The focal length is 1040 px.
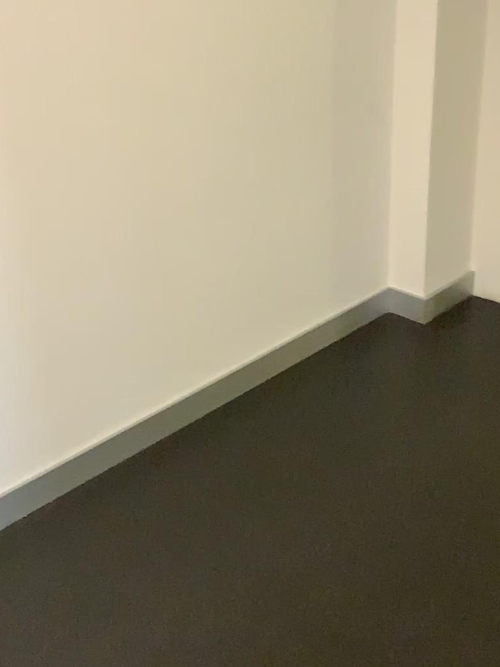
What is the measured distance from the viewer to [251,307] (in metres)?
2.68

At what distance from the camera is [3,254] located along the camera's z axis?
6.80 ft

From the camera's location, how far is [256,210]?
2578 mm

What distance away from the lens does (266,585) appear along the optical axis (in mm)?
2092

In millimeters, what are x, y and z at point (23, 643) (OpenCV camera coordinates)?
(-426, 582, 1967)

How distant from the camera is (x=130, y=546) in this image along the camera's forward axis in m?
2.21

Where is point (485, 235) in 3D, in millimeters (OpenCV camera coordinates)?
(691, -289, 3029)

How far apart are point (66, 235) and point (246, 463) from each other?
0.70m

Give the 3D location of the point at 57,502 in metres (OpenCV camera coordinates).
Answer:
(-0.43, 0.38, 2.34)

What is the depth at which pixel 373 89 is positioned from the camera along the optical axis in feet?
8.90

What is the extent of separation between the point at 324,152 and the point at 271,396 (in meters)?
0.65

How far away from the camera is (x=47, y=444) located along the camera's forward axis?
91.1 inches

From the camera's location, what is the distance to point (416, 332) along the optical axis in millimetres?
3003

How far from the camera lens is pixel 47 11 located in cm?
197

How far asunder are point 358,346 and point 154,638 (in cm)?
122
